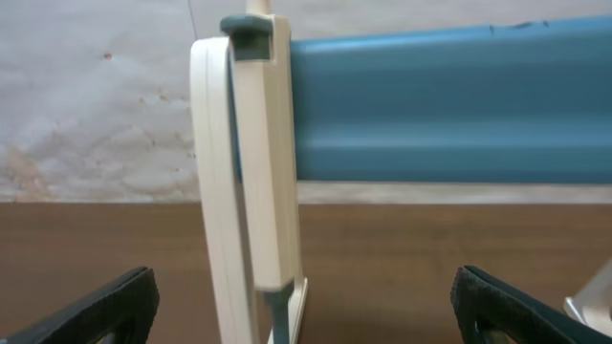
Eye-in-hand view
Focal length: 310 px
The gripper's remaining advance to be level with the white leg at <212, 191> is 3 inches.
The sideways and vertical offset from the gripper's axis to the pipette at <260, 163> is 1 inch left and 0 inches up.
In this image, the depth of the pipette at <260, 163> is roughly 6 inches.
